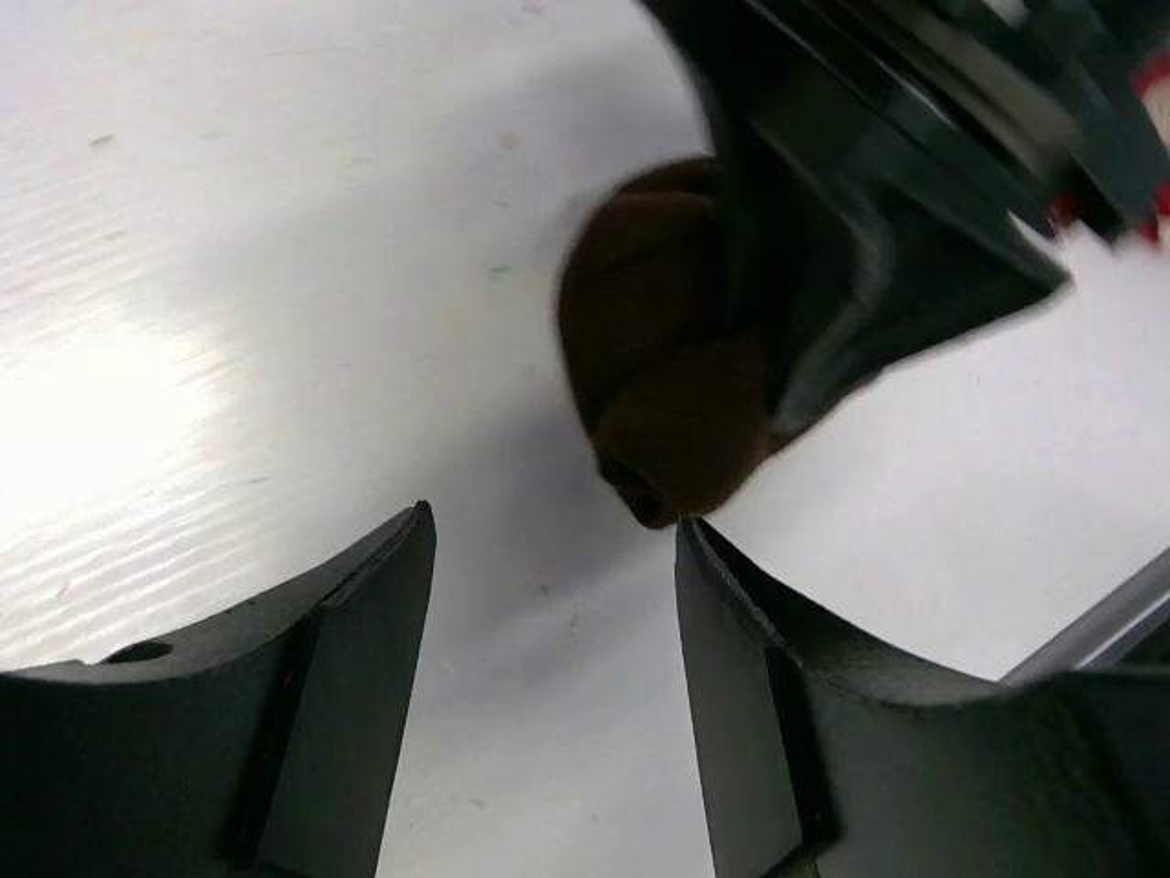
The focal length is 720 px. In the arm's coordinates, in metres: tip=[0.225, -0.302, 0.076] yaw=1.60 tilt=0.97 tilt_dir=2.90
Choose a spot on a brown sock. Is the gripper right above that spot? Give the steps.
Brown sock: at (668, 392)
Where the gripper would land: (483, 511)
Gap right in the image ≈ 0.040 m
Gap up in the image ≈ 0.034 m
Image right, in the arm's axes = (cos(yaw), sin(yaw)) = (cos(1.60), sin(1.60)) = (-0.029, 1.000)
Image up, in the arm's axes = (-sin(yaw), cos(yaw)) = (-1.000, -0.029)
Move = gap right × image right + gap up × image up = 0.040 × (-0.029, 1.000) + 0.034 × (-1.000, -0.029) = (-0.035, 0.039) m
Goal = tip + move = (0.225, -0.302) + (-0.035, 0.039) = (0.190, -0.263) m
Length of the move = √((-0.035)² + 0.039²) = 0.052 m
Lined up (within 0.02 m)? 0.052 ≥ 0.02, so no
